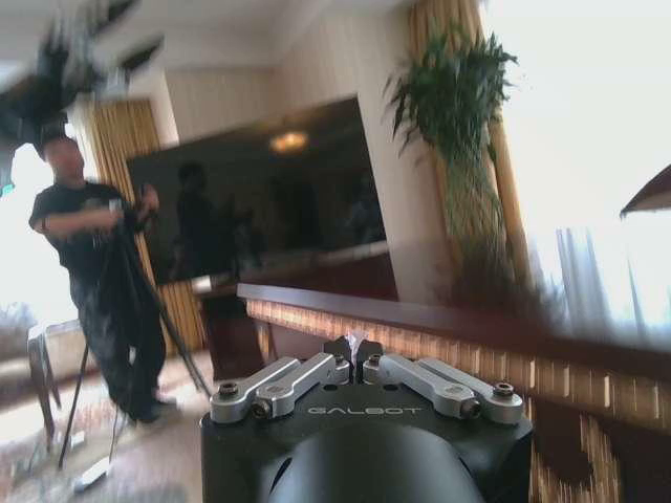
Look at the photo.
Order the spot at pixel (386, 303) and the spot at pixel (298, 201) by distance to the camera: which is closest? -> the spot at pixel (386, 303)
From where this photo was taken, how far away is the spot at pixel (580, 324)? -> 9.2 inches
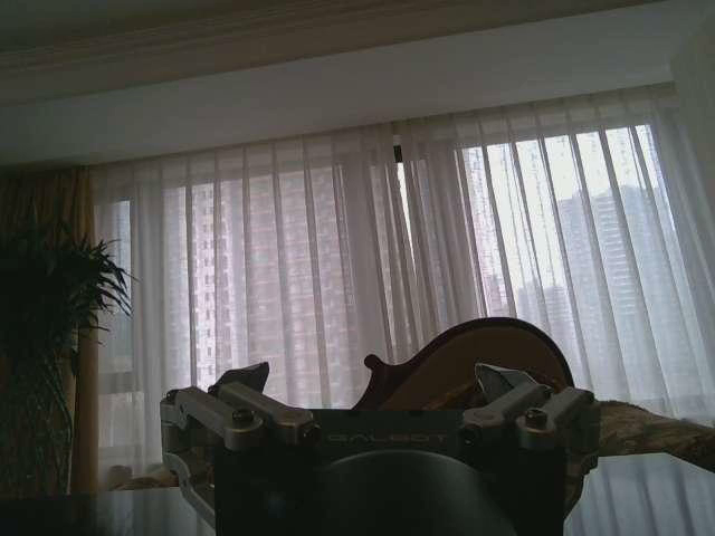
Order the spot at pixel (73, 132) and the spot at pixel (140, 59) by distance to the camera: which is closest? -> the spot at pixel (140, 59)
From where this photo was taken, how far away is the spot at pixel (613, 171)? -> 97.9 inches
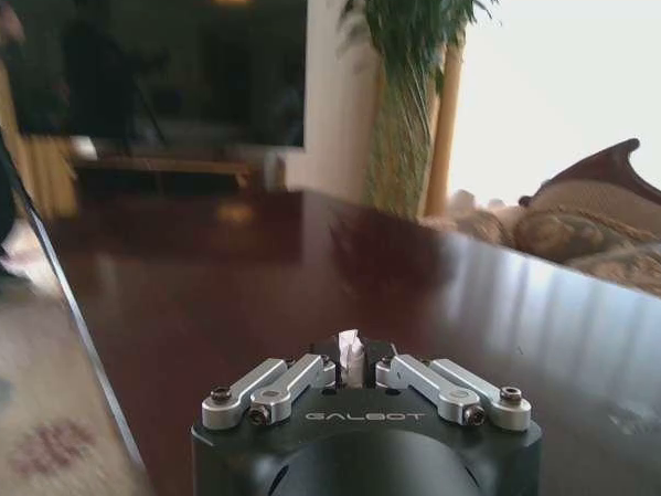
Order the spot at pixel (358, 164) and the spot at pixel (590, 45) by distance to the camera: which is closest? -> the spot at pixel (590, 45)
From where this photo was taken, how far away is the spot at pixel (42, 289)? -> 81.8 inches
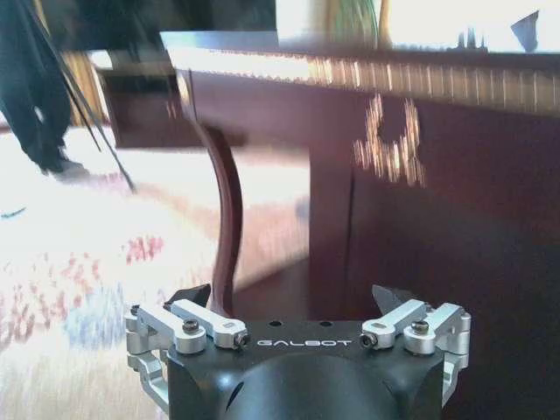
From where this photo was taken, how far away is the spot at pixel (538, 70)? -> 10.0 inches
